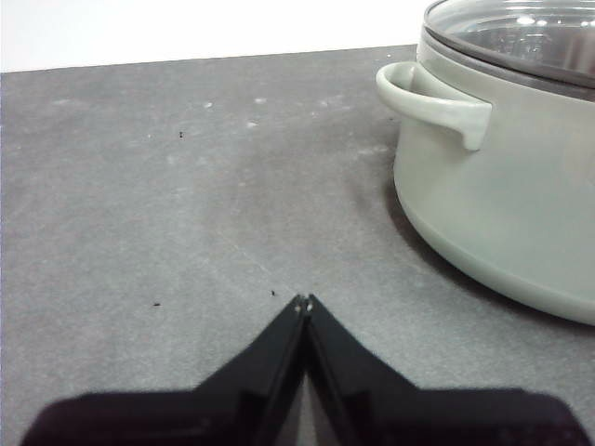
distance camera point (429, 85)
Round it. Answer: approximately 24 centimeters
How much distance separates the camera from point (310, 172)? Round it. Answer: approximately 39 centimeters
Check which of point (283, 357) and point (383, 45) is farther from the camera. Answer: point (383, 45)
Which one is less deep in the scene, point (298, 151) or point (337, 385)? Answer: point (337, 385)
